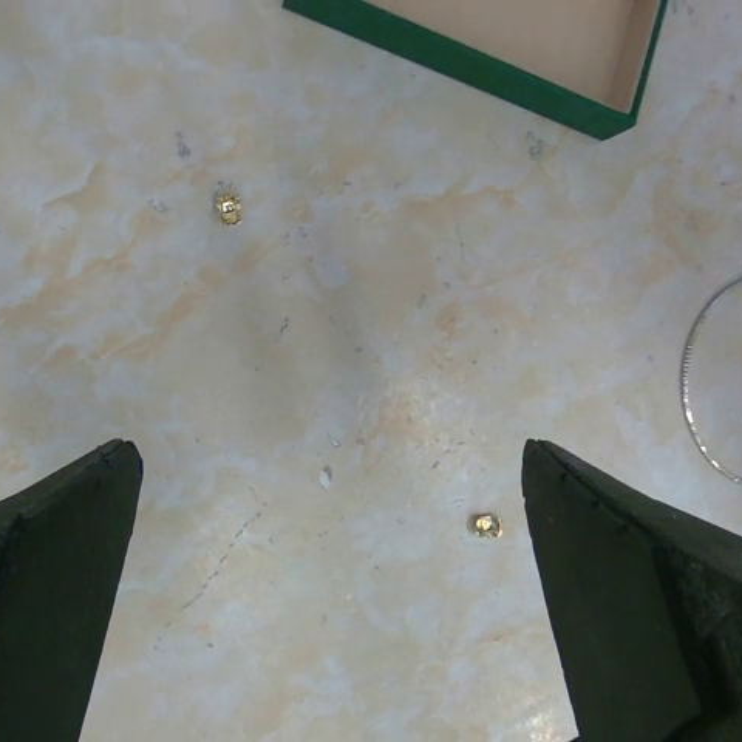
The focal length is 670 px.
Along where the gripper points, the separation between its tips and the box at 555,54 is twenty-two centimetres.
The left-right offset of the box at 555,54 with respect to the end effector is ten centimetres right.
